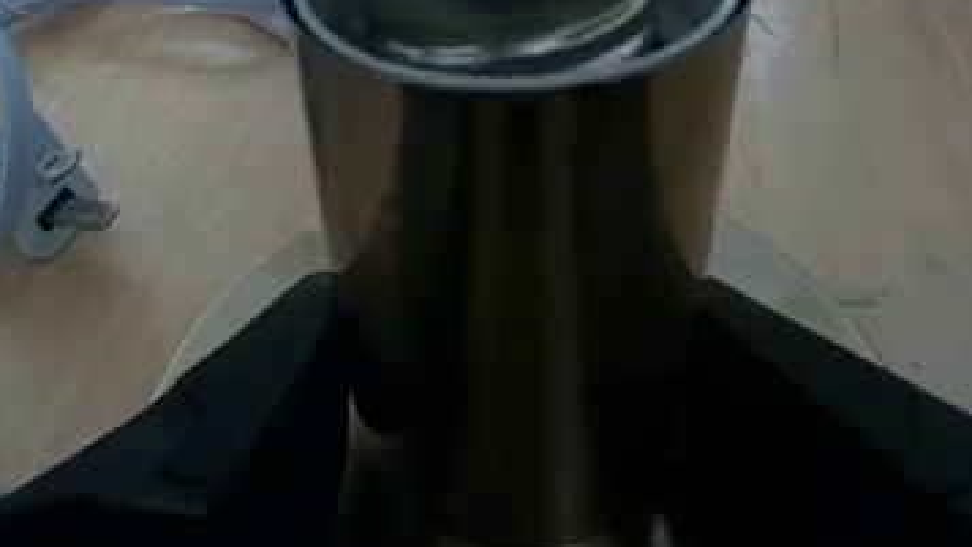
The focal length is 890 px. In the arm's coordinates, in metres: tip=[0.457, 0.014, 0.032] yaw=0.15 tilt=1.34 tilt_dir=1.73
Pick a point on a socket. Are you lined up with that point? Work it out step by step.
Socket: pixel (524, 210)
Where the gripper would land if lowered vertically: (510, 468)
Error right in the picture ≈ -0.001 m
Error up in the picture ≈ -0.022 m (measured parallel to the ground, though from here the point appears above the landing spot)
Picture right, in the arm's axes = (cos(yaw), sin(yaw)) = (cos(0.15), sin(0.15)) = (0.989, 0.149)
Picture up, in the arm's axes = (-sin(yaw), cos(yaw)) = (-0.149, 0.989)
Move = error right × picture right + error up × picture up = -0.001 × (0.989, 0.149) + (-0.022) × (-0.149, 0.989) = (0.002, -0.022) m
New position = tip + move = (0.457, 0.014) + (0.002, -0.022) = (0.459, -0.008) m
Length of the move = √(0.002² + (-0.022)²) = 0.022 m
Lined up (within 0.02 m)? 0.022 ≥ 0.02, so no
